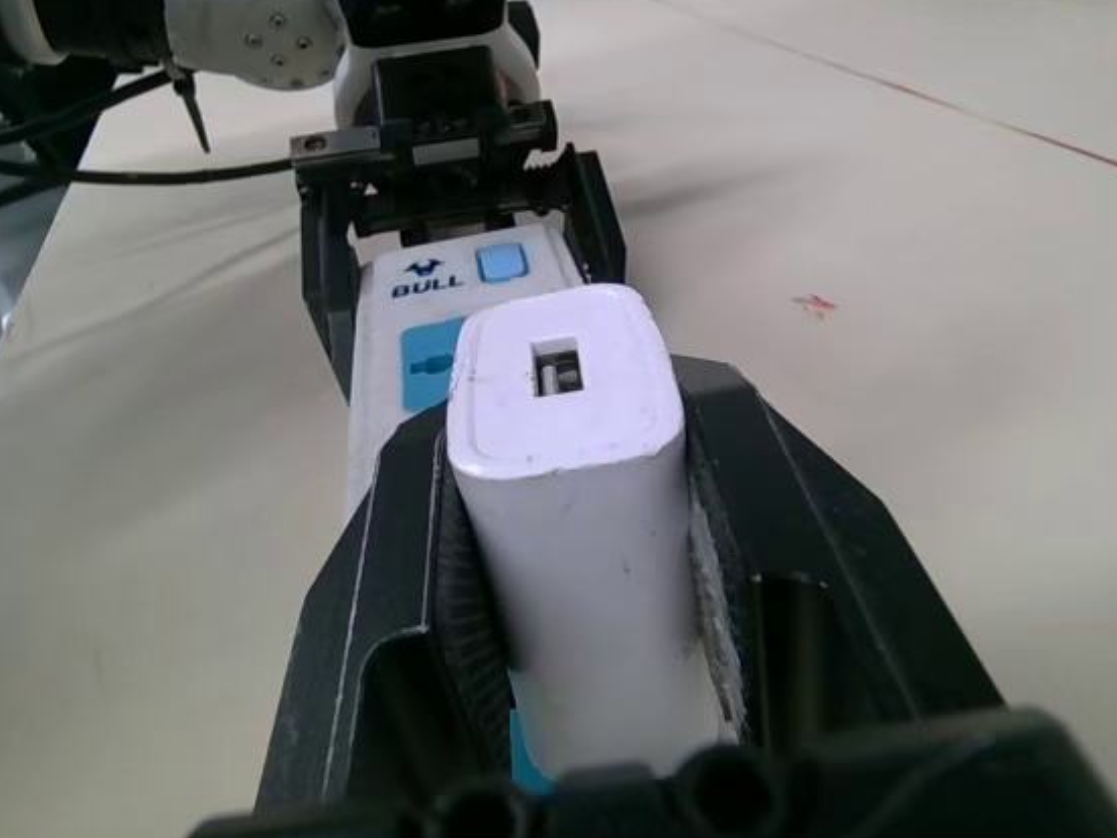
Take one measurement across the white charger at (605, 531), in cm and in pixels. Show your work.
True size ≈ 2.0 cm
Edges: (483, 559), (691, 512)
Size in pixels = sqrt((691 - 483)^2 + (559 - 512)^2) = 213 px
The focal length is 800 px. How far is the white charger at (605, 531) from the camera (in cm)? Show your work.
Distance = focal length * true size / size in pixels = 800 * 2.0 / 213 = 7.5 cm
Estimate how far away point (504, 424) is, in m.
0.075
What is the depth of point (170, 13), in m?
0.254
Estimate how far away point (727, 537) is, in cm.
6.4
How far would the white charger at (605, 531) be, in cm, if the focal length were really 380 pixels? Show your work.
Distance = focal length * true size / size in pixels = 380 * 2.0 / 213 = 3.6 cm
